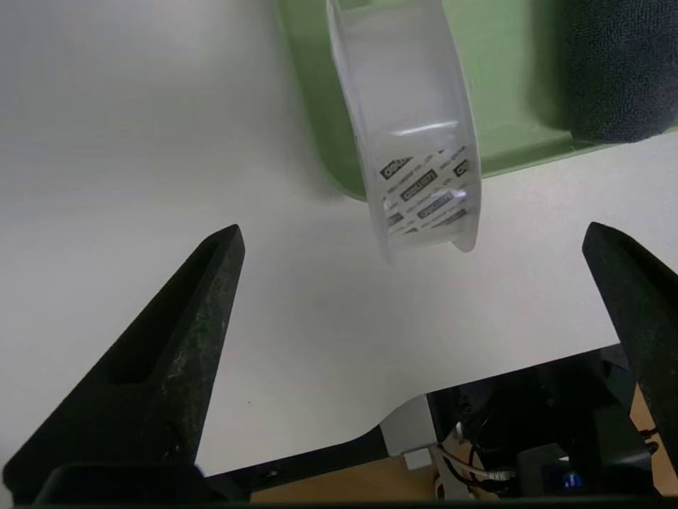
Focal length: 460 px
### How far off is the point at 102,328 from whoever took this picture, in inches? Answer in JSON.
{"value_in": 11}

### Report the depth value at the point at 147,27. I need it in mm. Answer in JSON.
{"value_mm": 216}

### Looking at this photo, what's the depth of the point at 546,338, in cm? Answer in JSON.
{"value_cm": 29}

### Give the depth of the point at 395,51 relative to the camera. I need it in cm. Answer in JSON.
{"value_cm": 13}

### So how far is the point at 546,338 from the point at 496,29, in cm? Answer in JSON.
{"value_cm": 19}

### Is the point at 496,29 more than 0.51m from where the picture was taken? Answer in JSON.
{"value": false}

